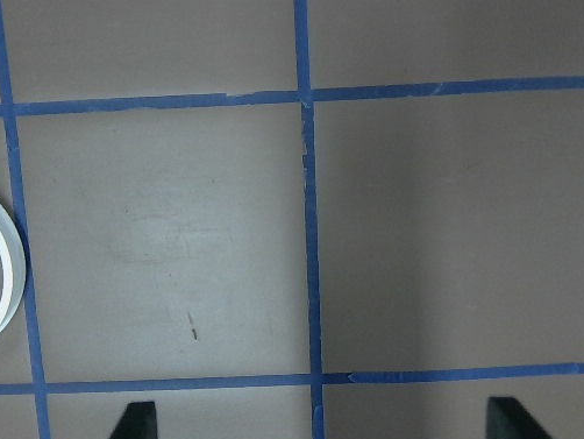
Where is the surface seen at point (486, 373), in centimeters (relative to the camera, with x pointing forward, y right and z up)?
(46.8, 16.7, -13.2)

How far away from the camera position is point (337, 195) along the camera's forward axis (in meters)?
0.441

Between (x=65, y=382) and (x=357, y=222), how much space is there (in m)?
0.288

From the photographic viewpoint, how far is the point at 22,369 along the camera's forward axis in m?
0.463

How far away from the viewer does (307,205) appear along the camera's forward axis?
44.3 centimetres

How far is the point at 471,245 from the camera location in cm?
44.9

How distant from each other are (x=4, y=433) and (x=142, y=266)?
0.202 metres

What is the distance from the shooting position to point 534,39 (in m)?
0.423

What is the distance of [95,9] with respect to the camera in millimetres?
416

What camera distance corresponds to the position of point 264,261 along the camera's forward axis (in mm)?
450

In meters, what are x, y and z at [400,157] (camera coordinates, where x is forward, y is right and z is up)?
(0.437, 0.087, 0.050)

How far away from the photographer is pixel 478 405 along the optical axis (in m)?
0.473

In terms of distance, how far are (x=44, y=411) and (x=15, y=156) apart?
0.733 ft

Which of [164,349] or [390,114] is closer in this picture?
[390,114]

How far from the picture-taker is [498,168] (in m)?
0.439

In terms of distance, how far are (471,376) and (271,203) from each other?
0.747ft

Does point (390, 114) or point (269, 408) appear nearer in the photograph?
point (390, 114)

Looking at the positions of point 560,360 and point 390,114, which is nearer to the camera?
point 390,114

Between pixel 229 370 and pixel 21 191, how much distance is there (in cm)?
23.0

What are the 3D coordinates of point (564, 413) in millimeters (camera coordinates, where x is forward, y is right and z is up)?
(475, 236, -169)

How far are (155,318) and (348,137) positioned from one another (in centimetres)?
22.1
